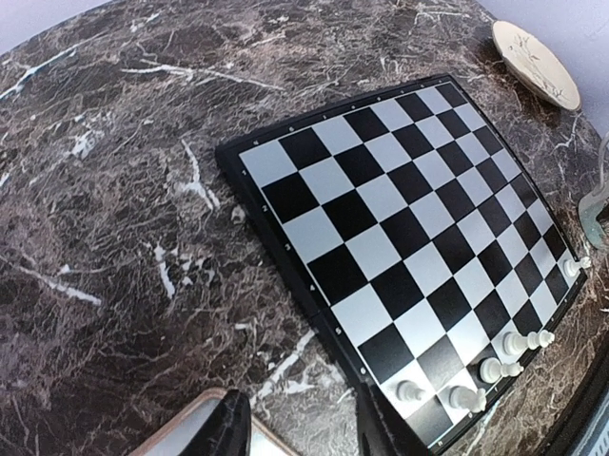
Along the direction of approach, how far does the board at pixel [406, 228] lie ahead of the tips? 15.5 centimetres or so.
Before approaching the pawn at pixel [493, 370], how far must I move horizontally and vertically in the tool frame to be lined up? It's 14.3 centimetres to the right and 8.9 centimetres down.
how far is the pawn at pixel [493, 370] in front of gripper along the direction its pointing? Approximately 7.5 centimetres.
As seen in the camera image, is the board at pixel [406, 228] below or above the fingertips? The board at pixel [406, 228] appears above the fingertips in the camera image.
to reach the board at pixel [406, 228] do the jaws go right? Yes.
